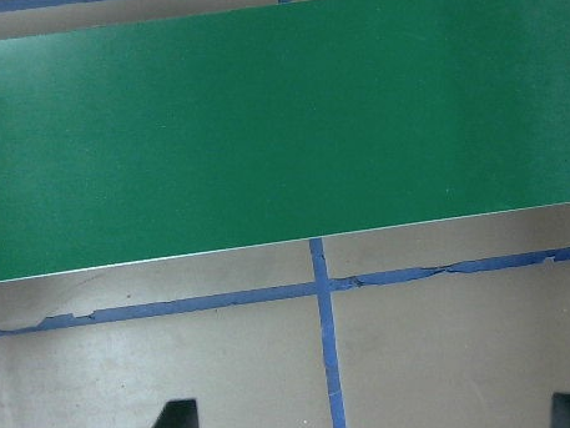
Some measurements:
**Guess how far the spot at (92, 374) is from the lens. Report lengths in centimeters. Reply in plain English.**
Roughly 45.8 cm.

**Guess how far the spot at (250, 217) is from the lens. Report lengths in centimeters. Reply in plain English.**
Roughly 37.4 cm.

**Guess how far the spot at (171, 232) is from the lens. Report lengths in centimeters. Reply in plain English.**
Roughly 37.6 cm.

